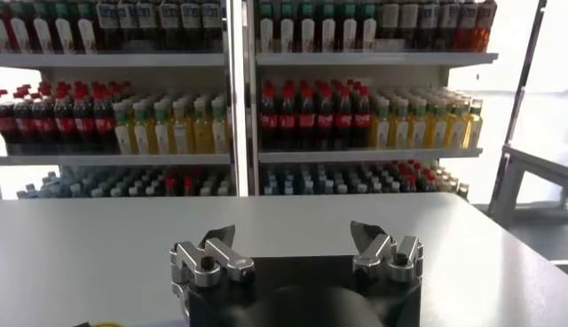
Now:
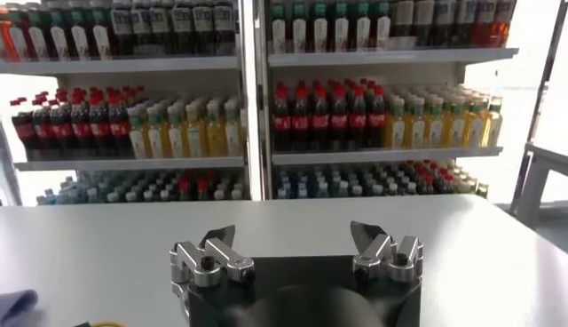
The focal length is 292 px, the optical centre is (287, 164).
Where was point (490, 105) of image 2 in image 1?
[471, 107]
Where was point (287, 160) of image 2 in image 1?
[273, 158]
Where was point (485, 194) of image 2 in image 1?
[465, 194]
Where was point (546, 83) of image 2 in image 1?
[522, 88]
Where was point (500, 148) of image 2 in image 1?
[480, 150]
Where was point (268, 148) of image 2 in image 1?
[255, 146]
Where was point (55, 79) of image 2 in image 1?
[38, 72]
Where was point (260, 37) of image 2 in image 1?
[248, 36]
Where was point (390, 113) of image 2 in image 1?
[375, 113]
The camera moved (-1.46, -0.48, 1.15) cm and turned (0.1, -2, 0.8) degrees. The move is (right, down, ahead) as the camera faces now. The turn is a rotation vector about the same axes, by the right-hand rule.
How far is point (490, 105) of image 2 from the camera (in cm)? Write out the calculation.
In image 1: (471, 107)
Lens distortion: small
With the camera's turn undone = (471, 107) rotated by (-0.1, 2, -0.8) degrees = (485, 104)
Shift in x = 485 - 490 = -5 px, too small to triangulate
Estimated depth ~ 108.1 cm
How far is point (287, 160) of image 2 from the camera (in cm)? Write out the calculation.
In image 1: (273, 158)
Lens distortion: small
With the camera's turn undone = (273, 158) rotated by (-0.1, 2, -0.8) degrees = (283, 159)
Shift in x = 283 - 287 = -4 px, too small to triangulate
Estimated depth ~ 110.1 cm
